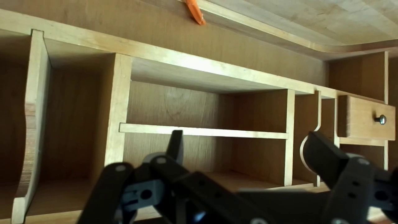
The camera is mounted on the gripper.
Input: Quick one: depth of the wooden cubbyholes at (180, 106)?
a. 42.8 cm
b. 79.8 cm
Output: a
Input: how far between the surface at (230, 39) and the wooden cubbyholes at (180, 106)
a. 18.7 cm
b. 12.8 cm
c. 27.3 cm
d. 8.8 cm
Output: a
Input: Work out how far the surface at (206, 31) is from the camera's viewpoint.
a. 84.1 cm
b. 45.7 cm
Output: b
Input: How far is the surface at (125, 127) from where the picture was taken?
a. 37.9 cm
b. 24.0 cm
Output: b
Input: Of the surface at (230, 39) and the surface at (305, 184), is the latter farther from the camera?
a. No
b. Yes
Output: a
